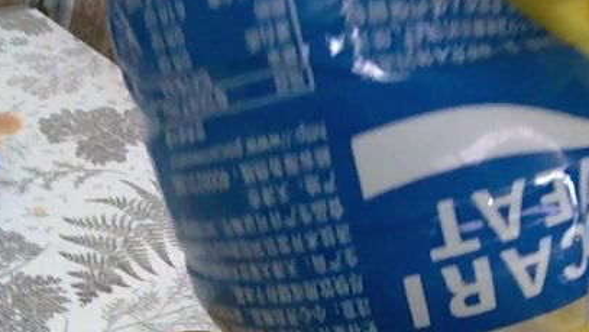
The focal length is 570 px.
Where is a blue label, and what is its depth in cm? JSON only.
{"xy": [394, 167], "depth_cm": 5.4}
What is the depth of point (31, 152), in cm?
51.0
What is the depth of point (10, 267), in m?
0.416
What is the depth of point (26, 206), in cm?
46.3
